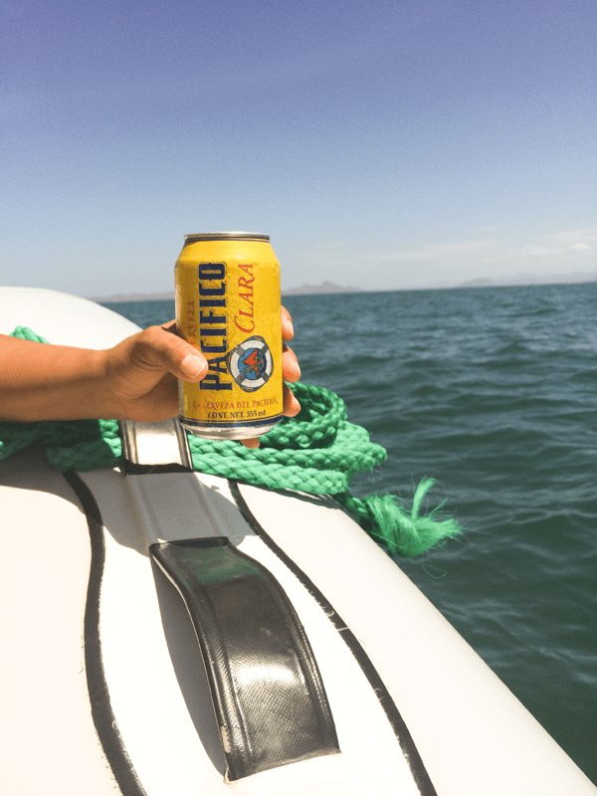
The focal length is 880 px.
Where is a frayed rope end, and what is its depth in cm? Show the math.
Location: (401, 521)
Opposite edges: (333, 496), (457, 534)
Apparent size = √((457 − 333)² + (534 − 496)²) = 130 px
Real size ≈ 11.1 cm
Depth = focal length × real size ÷ apparent size = 880 × 11.1 ÷ 130 = 75.1 cm
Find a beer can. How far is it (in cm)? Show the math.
Location: (231, 333)
Opposite edges: (227, 232), (235, 439)
Apparent size = √((235 − 227)² + (439 − 232)²) = 207 px
Real size ≈ 12.6 cm
Depth = focal length × real size ÷ apparent size = 880 × 12.6 ÷ 207 = 53.6 cm
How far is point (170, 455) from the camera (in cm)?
66.3
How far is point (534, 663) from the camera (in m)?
0.878
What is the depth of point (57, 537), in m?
0.569
